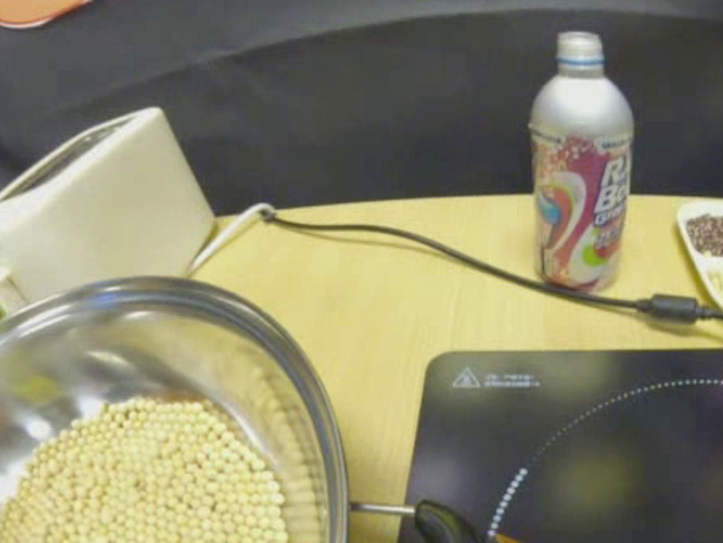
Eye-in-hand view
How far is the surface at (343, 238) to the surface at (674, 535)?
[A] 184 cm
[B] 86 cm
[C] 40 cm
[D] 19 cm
C
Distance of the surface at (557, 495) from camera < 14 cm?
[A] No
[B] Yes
A
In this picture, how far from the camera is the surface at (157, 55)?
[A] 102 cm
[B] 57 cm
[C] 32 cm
B
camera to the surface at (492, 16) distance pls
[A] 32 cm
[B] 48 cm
B
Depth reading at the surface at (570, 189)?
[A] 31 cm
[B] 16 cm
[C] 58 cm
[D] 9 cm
A
